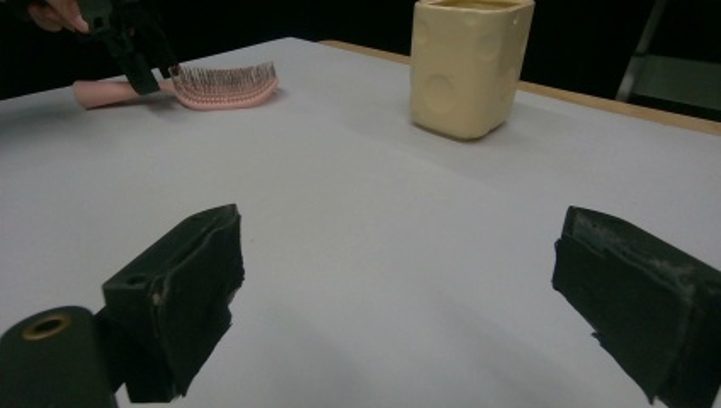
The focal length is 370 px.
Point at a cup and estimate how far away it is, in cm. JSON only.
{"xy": [470, 31], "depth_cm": 28.1}
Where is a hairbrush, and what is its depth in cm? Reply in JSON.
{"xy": [208, 89], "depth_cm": 41.9}
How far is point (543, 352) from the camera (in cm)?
16.8
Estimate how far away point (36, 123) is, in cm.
39.9
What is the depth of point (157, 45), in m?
0.414
